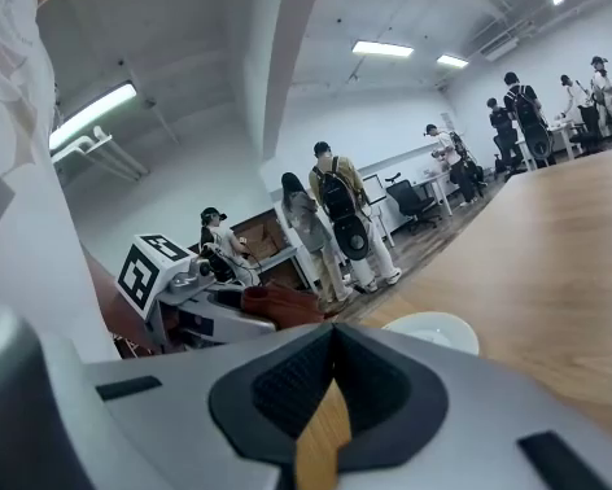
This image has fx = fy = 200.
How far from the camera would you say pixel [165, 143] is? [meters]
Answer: 2.481 m
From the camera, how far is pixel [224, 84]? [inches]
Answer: 83.5 in
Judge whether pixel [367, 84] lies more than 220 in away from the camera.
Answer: No
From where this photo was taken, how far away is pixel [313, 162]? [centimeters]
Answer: 296.4 cm
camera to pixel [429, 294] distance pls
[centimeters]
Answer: 30.1 cm
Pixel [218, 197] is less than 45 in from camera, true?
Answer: No
